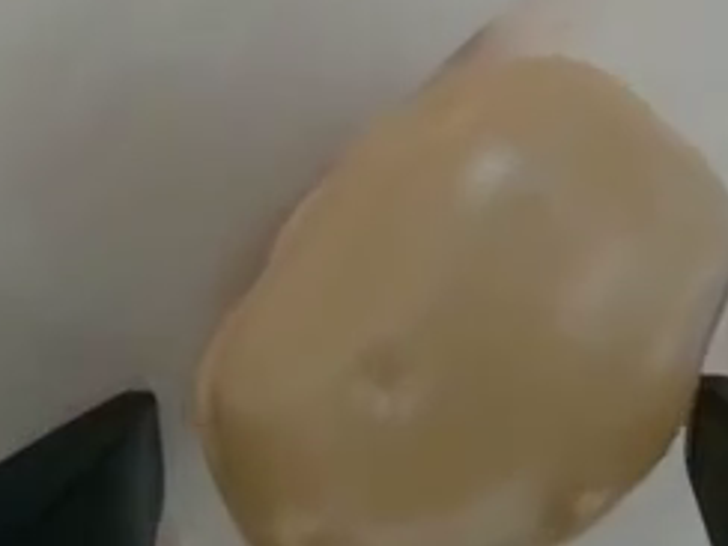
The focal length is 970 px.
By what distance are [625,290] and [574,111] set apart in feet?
0.06

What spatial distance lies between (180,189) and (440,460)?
0.04 m

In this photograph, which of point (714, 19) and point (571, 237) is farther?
point (714, 19)

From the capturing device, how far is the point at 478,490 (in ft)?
0.32

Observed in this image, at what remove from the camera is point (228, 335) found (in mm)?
105

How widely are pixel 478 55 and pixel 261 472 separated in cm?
5.6

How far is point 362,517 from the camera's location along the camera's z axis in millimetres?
97

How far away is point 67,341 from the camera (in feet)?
0.34

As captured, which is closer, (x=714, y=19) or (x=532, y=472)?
(x=532, y=472)

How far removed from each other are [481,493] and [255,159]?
1.73 inches

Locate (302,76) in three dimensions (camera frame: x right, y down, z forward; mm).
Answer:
(-7, -22, 110)

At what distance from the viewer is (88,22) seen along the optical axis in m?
0.10

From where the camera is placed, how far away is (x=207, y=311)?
0.360ft

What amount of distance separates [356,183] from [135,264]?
26mm

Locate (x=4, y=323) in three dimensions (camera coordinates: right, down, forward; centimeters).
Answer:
(-3.9, 0.5, 10.2)

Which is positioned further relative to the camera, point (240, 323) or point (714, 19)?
point (714, 19)

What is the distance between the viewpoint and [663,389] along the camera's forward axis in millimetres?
105

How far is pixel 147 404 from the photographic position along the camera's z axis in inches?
3.98

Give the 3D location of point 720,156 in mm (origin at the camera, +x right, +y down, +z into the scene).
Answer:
(47, -16, 130)

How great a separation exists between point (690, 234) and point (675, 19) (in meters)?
0.04

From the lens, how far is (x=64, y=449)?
87 millimetres
